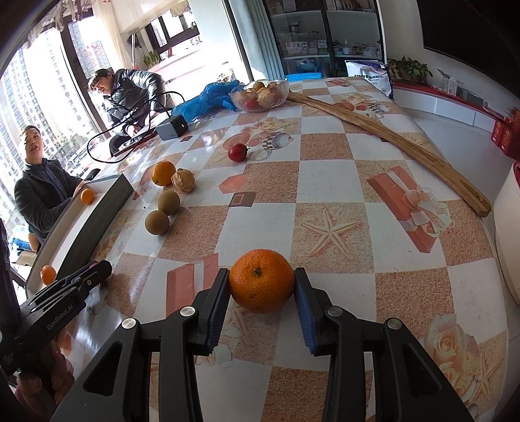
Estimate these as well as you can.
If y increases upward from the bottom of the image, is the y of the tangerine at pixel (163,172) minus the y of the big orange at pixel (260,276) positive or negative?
Positive
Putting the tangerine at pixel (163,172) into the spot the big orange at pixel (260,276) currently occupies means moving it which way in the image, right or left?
Right
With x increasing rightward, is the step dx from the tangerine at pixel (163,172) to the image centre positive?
Yes
